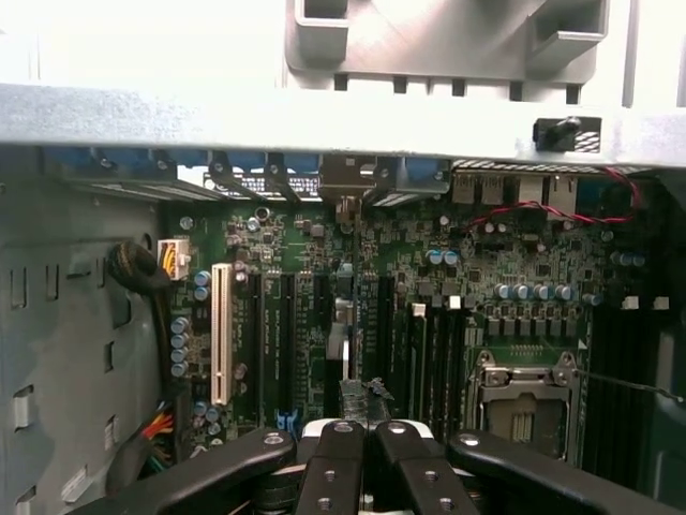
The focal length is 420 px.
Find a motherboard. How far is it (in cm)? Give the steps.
Location: (453, 303)
Edges: (172, 309), (589, 326)
Apparent size = sqrt((589 - 172)**2 + (326 - 309)**2) = 417 px
Physical size ~ 27.2 cm
Distance = focal length * physical size / apparent size = 420 * 27.2 / 417 = 27.4 cm
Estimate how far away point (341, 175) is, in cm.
15.2
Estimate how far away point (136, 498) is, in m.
0.077
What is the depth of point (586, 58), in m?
0.282
